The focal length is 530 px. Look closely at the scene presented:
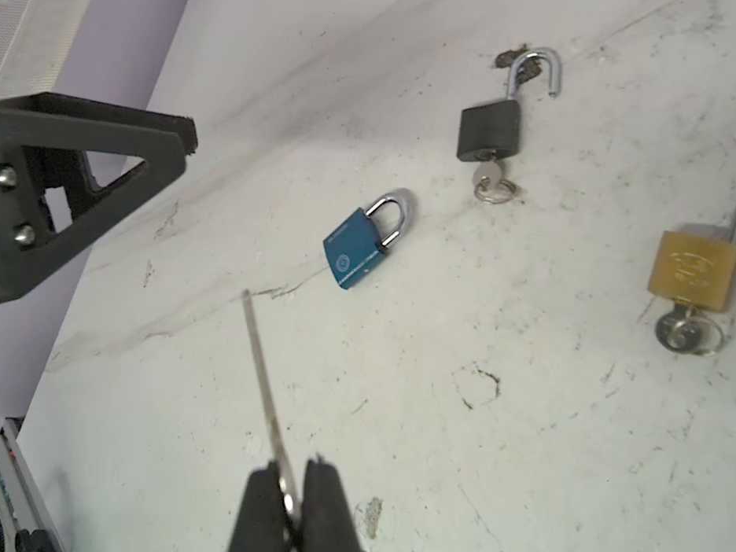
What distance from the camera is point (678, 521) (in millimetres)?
223

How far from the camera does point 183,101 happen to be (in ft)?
1.898

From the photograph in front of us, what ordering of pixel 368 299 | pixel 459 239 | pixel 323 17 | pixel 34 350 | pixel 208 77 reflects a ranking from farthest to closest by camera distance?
pixel 34 350, pixel 208 77, pixel 323 17, pixel 368 299, pixel 459 239

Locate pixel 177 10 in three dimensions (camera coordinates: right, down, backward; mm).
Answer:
(-276, -358, -688)

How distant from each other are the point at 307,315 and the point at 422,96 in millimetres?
158

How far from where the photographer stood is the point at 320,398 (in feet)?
1.111

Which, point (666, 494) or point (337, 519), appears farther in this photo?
point (666, 494)

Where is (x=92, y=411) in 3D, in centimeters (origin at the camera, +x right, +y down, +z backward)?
(-27.7, 12.5, -51.6)

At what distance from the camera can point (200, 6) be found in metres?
0.624

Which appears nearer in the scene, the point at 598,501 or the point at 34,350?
the point at 598,501

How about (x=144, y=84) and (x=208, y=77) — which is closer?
(x=208, y=77)

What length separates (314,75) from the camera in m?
0.431

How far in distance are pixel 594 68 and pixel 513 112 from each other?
0.043 metres

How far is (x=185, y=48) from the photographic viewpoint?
620 mm

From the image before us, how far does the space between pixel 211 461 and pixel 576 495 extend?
0.246 m

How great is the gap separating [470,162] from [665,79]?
99 mm

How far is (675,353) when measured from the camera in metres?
0.234

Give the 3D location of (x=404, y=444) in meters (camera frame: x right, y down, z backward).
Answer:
(0.015, 0.079, -0.297)

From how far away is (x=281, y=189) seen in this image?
41.8 cm

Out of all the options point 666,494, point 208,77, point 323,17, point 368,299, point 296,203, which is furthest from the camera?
point 208,77

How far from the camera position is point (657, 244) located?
0.807 feet

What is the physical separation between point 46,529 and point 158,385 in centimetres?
19.3

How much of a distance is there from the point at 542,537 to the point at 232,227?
1.001 ft
